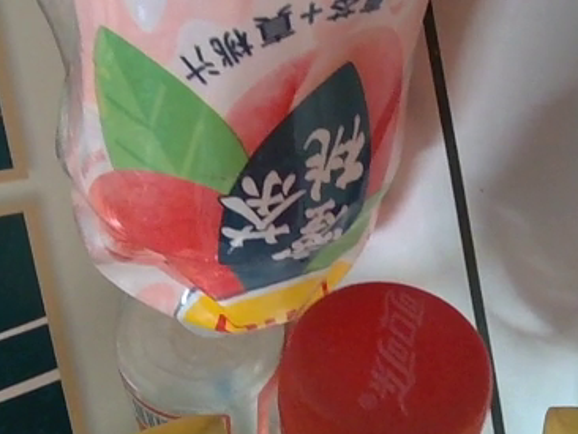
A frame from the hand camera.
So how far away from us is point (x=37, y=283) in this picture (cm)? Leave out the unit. 64
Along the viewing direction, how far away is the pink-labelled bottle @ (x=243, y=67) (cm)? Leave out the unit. 8
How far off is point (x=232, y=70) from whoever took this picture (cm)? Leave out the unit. 8
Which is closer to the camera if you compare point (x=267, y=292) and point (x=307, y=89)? point (x=307, y=89)
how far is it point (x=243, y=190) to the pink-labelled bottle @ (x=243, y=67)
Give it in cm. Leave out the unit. 2
